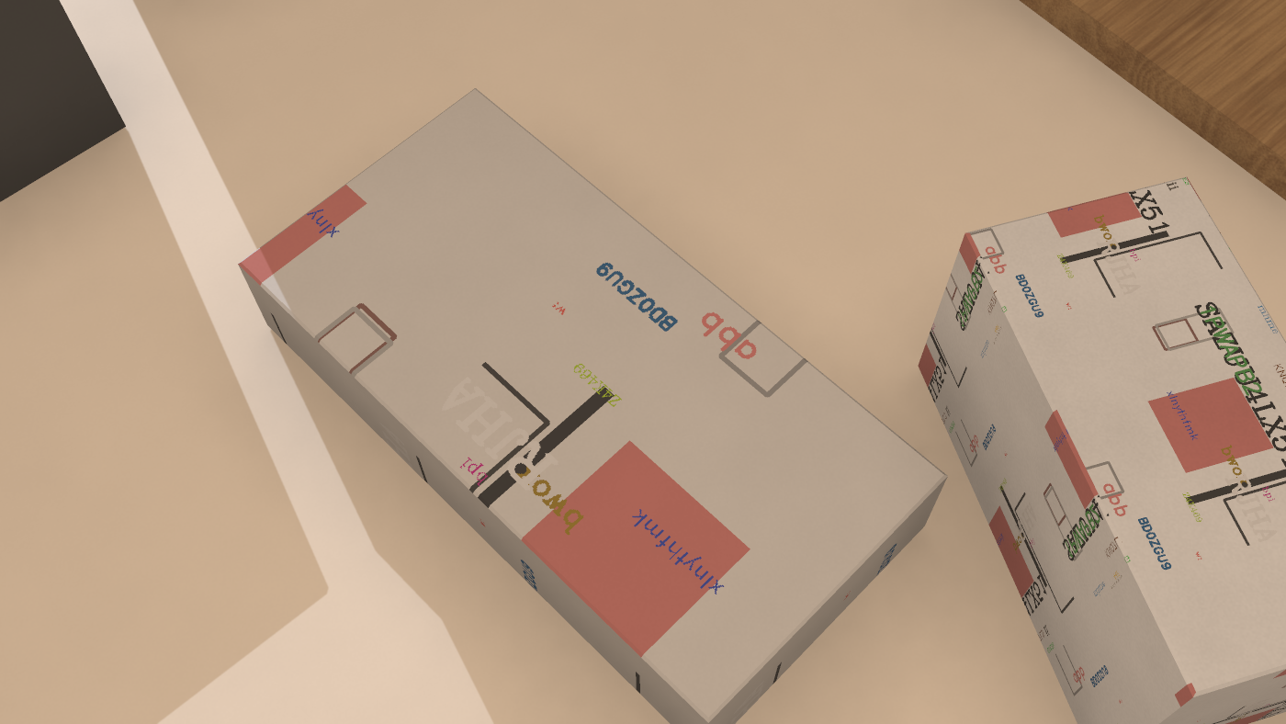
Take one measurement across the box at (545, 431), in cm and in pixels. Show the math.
Actual size ≈ 9.5 cm
Endpoints: (463, 518), (699, 272)
Size in the image = √((699 - 463)² + (518 - 272)²) = 341 px
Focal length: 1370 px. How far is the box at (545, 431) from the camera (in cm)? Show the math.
Depth = focal length × actual size / size in the image = 1370 × 9.5 / 341 = 38.2 cm
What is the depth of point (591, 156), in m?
0.45
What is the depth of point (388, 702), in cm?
36.5
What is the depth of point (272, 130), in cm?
45.9
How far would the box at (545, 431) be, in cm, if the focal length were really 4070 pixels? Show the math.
Depth = focal length × actual size / size in the image = 4070 × 9.5 / 341 = 113.4 cm
